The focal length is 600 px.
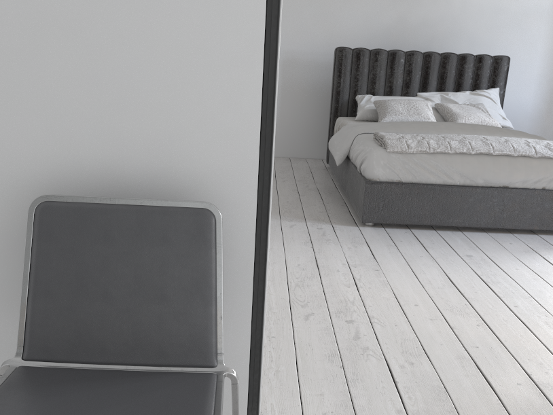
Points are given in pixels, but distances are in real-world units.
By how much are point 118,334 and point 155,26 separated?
0.68 metres

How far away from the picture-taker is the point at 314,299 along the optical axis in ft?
9.26

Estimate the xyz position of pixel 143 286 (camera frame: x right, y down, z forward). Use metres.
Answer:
(-0.29, 0.17, 1.31)

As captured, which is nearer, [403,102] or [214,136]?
[214,136]

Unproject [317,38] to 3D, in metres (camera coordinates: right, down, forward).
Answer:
(0.42, -1.72, 6.16)

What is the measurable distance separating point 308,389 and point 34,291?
43.0 inches

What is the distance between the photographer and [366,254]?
11.5 feet

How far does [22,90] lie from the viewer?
135cm

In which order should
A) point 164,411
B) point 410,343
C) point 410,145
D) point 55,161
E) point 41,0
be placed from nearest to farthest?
point 164,411, point 41,0, point 55,161, point 410,343, point 410,145

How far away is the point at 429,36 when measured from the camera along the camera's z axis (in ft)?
20.3

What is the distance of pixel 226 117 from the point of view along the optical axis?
1379mm

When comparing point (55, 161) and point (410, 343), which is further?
point (410, 343)

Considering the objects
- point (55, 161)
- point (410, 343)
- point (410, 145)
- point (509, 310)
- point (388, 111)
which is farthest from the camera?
point (388, 111)

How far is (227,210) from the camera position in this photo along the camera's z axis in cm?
144

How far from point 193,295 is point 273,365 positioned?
100cm

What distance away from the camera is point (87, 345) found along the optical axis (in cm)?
131

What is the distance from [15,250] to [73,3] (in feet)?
1.95

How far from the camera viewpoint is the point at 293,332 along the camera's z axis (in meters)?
2.51

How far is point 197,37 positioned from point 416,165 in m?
2.81

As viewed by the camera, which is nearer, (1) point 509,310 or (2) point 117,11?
(2) point 117,11

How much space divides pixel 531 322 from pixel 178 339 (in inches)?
77.2

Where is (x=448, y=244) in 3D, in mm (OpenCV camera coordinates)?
(1081, 232, 3803)

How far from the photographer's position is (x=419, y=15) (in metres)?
6.13
